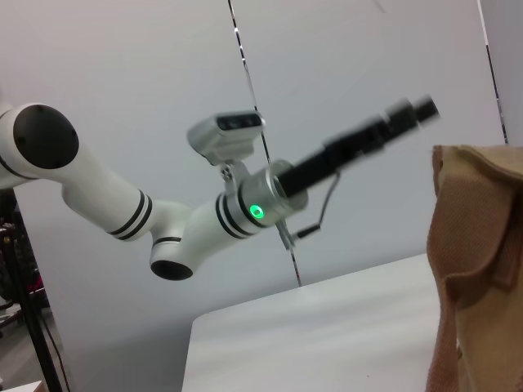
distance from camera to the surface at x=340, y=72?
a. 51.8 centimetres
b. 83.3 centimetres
b
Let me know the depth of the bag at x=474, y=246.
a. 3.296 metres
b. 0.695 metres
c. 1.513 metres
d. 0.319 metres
d
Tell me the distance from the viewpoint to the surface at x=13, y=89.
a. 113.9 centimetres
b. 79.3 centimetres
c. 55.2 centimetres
b
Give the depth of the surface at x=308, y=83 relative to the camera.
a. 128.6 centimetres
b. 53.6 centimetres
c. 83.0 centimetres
c
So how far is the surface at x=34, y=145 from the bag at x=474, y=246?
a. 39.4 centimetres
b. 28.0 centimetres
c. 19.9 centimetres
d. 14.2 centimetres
a
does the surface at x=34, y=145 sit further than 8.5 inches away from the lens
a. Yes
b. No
a
